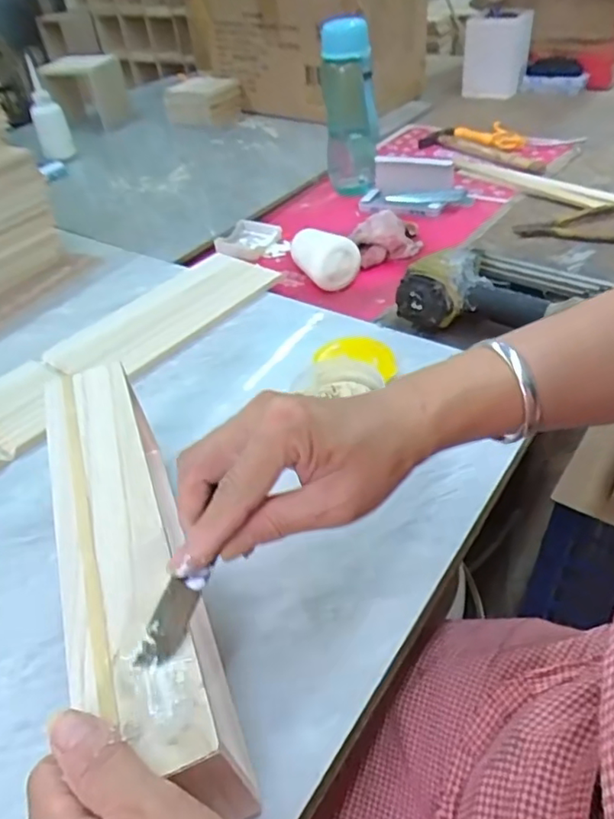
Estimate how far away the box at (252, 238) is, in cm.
84.8
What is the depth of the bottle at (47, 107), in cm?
110.9
